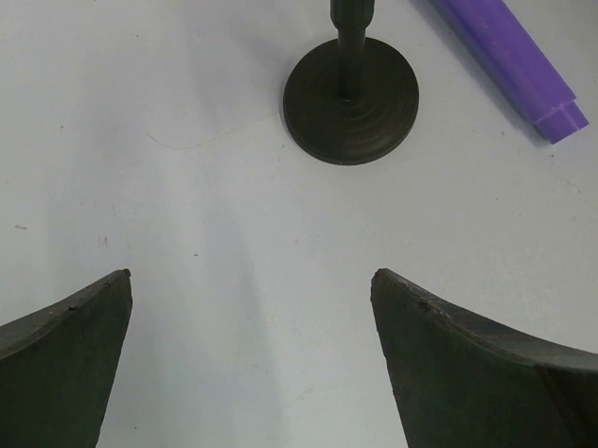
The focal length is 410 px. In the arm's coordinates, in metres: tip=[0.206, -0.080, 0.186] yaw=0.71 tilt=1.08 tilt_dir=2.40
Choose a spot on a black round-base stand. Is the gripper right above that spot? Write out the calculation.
Black round-base stand: at (351, 94)
Spot straight below the gripper: (302, 293)
Error right in the picture ≈ 0.046 m
Error up in the picture ≈ 0.152 m
Picture right, in the arm's axes = (cos(yaw), sin(yaw)) = (cos(0.71), sin(0.71)) = (0.758, 0.652)
Picture up, in the arm's axes = (-sin(yaw), cos(yaw)) = (-0.652, 0.758)
Move = error right × picture right + error up × picture up = 0.046 × (0.758, 0.652) + 0.152 × (-0.652, 0.758) = (-0.064, 0.145) m
Goal = tip + move = (0.206, -0.080) + (-0.064, 0.145) = (0.142, 0.065) m
Length of the move = √((-0.064)² + 0.145²) = 0.158 m
Lined up (within 0.02 m)? 0.158 ≥ 0.02, so no
